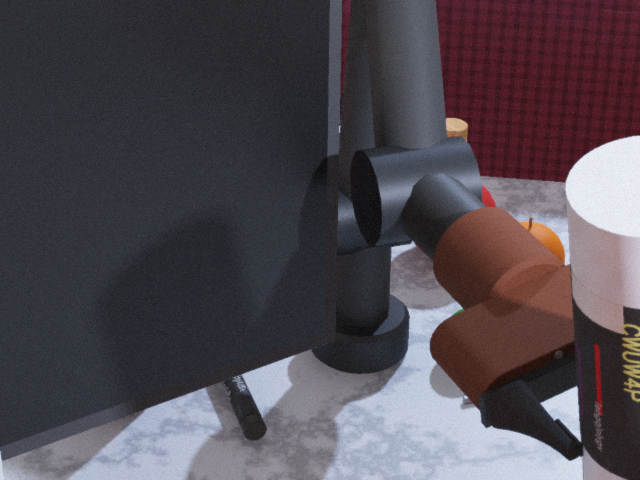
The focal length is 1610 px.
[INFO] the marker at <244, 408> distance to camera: 117.3cm
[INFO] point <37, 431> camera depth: 96.3cm
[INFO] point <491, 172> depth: 179.9cm
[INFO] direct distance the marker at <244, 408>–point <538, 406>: 40.1cm
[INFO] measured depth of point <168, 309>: 97.7cm
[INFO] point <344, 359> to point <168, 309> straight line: 28.1cm
